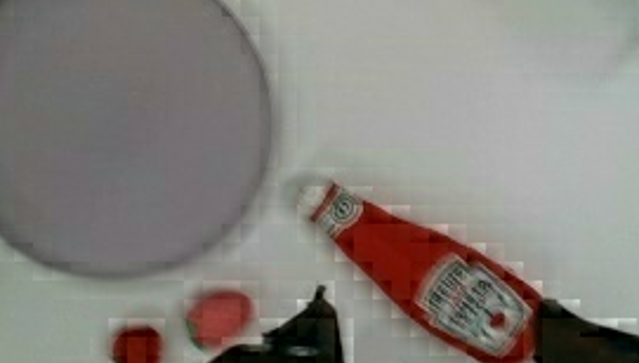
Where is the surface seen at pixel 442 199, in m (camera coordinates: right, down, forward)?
(0.095, 0.014, 0.567)

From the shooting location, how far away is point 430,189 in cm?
56.7

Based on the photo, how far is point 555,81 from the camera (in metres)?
0.575

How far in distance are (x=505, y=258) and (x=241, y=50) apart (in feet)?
0.852

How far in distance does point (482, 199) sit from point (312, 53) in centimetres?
17.4

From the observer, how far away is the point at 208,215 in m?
0.558

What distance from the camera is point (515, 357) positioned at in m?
0.529

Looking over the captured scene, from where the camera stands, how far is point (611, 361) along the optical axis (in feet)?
0.475

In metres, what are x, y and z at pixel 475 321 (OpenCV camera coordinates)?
(0.113, 0.102, 0.528)

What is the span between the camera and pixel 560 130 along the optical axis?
1.882ft

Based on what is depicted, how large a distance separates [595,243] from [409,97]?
183 millimetres

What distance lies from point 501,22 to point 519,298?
0.214m

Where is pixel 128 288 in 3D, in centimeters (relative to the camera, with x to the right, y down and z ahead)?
(-14.7, 8.2, 55.3)

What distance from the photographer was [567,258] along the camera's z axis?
56.9cm

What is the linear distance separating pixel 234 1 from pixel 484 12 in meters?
0.195

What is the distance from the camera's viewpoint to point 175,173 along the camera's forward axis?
55.9 centimetres

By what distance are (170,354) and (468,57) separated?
12.79 inches

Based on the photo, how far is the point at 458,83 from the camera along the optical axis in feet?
1.880
